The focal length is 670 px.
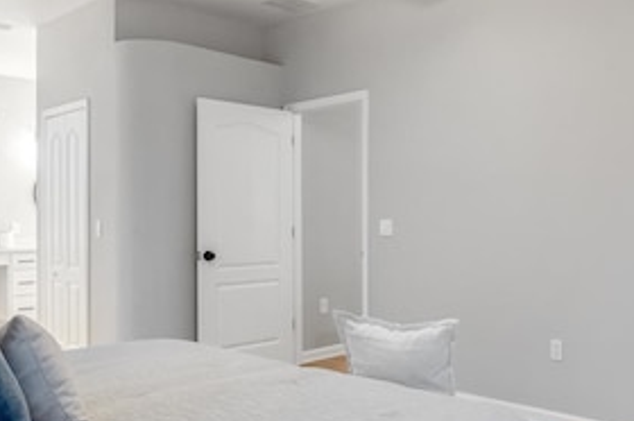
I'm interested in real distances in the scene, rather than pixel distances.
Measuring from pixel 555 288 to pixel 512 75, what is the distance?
4.24ft

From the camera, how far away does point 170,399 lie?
6.92 feet

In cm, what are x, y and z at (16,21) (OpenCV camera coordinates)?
(-234, -151, 584)

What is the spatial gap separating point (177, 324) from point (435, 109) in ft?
7.92

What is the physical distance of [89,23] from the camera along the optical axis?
5.31m

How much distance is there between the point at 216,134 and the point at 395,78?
142 centimetres

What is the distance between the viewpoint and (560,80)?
366 cm

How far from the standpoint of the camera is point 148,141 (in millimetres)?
4999

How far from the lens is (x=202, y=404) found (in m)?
2.04

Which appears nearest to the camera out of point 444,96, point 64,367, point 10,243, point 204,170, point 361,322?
point 64,367

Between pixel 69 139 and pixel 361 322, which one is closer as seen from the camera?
pixel 361 322

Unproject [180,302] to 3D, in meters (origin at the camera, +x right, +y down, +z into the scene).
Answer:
(-0.95, 0.66, 5.10)

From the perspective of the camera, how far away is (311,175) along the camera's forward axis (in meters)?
5.82

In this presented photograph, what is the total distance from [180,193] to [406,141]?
5.64 feet

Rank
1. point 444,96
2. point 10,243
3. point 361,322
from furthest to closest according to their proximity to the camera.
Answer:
point 10,243
point 444,96
point 361,322

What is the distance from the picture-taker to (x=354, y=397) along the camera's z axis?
2046mm

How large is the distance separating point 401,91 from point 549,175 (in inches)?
51.7

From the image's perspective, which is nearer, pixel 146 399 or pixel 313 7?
pixel 146 399

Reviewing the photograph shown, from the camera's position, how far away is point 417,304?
448cm

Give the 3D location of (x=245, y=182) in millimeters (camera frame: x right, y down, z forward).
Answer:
(-508, -216, 5279)

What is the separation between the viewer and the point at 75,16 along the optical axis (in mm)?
5467

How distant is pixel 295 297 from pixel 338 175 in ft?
3.89
